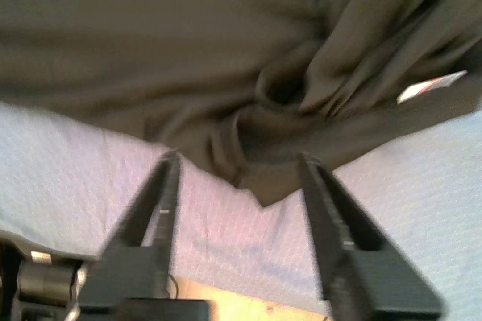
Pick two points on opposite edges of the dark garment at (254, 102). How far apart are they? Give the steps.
Actual size ≈ 33.2 cm
Opposite edges: (12, 102), (477, 102)
Size in the image = 477 - 12 = 465 px
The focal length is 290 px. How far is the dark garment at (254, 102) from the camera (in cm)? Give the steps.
Distance = focal length · actual size / size in the image = 290 · 33.2 / 465 = 20.7 cm
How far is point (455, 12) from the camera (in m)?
0.172
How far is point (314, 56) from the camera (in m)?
0.189
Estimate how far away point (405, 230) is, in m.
0.234
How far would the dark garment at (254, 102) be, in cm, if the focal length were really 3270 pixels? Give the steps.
Distance = focal length · actual size / size in the image = 3270 · 33.2 / 465 = 233.5 cm
